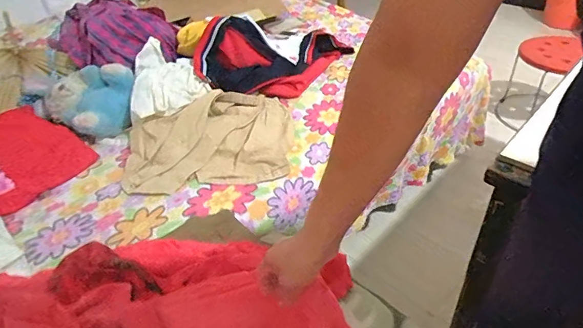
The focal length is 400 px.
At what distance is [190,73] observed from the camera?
99.7 cm

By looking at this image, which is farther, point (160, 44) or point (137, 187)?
point (160, 44)

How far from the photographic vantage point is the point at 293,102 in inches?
42.72

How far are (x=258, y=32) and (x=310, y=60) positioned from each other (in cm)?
17.5

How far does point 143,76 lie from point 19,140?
32.4 cm

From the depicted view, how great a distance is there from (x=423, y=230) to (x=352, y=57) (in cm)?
78.1

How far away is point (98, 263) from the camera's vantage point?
57.9 cm

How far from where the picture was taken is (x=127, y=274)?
0.551 metres

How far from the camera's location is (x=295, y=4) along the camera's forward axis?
5.253 ft

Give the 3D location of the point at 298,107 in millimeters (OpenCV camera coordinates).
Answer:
(18, -149, 1066)

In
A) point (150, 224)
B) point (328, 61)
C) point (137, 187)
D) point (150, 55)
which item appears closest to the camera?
point (150, 224)

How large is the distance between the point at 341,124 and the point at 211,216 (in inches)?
17.09

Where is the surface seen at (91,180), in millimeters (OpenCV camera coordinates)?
(-435, 36, 876)

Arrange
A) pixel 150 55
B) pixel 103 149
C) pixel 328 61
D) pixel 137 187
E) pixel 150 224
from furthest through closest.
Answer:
pixel 328 61 > pixel 150 55 > pixel 103 149 > pixel 137 187 > pixel 150 224

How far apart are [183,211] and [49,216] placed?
0.273 meters

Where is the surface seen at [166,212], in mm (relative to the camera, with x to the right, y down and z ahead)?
(-246, 95, 788)

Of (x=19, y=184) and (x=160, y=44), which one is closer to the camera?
(x=19, y=184)

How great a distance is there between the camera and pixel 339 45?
1.303 m

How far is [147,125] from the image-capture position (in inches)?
36.87

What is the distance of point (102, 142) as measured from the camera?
97.6 cm

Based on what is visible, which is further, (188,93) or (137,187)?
(188,93)

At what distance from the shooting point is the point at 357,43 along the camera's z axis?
53.46 inches

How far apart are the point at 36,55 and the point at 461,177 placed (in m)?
1.511
